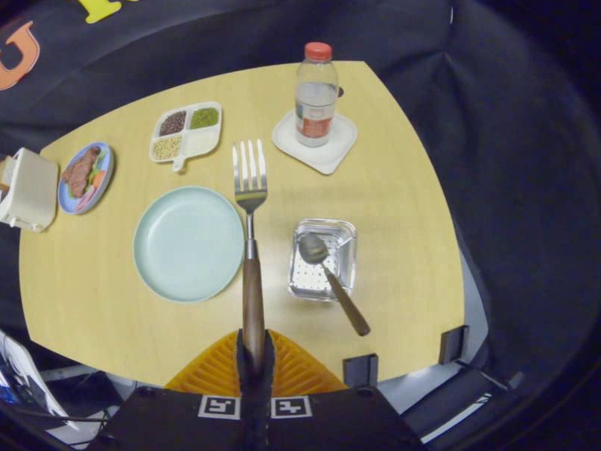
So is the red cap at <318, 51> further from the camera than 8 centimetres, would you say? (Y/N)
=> Y
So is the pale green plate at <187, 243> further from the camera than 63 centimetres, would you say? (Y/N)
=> N
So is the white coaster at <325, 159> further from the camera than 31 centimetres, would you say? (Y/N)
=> Y
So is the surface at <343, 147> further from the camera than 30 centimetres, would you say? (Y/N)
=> Y
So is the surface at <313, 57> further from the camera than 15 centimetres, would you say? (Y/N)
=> Y
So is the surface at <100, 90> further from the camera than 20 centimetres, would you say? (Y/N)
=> Y
